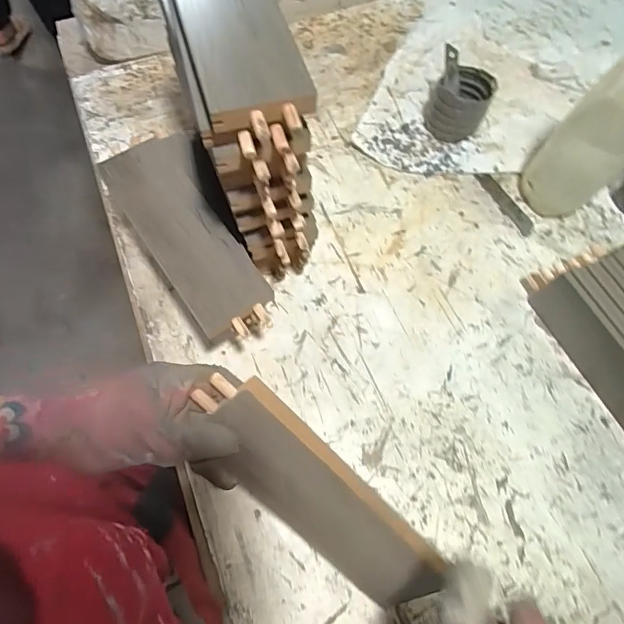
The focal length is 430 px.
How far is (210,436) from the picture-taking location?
0.273 metres

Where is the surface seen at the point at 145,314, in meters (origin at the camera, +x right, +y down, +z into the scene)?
(-0.166, 0.003, 0.431)

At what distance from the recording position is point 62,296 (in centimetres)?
166.7

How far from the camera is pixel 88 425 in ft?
0.856

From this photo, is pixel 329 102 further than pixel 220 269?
Yes

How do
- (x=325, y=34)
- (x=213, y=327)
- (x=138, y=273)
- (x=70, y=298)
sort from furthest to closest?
(x=70, y=298) > (x=325, y=34) > (x=138, y=273) > (x=213, y=327)

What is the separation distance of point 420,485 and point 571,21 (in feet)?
2.153

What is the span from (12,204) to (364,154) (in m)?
1.825

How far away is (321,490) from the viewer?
0.284 metres

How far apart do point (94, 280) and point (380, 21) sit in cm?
145.5

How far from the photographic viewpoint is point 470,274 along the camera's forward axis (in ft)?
1.503

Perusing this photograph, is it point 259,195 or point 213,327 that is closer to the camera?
point 259,195

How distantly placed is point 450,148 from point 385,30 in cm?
21.7

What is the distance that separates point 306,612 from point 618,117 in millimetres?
491

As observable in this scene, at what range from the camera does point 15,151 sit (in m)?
1.851

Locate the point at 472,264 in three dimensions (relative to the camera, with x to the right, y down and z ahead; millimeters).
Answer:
(173, -51, 463)

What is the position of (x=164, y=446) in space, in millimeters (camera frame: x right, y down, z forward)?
(-90, 83, 265)

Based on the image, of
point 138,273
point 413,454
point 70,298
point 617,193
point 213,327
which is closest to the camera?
point 213,327

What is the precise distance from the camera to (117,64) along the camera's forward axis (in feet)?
1.865

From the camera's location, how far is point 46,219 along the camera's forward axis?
1739 mm

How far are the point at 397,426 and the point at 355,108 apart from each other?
0.390 metres

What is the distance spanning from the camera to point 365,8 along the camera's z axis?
1.996ft

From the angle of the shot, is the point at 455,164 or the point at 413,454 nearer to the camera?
the point at 413,454
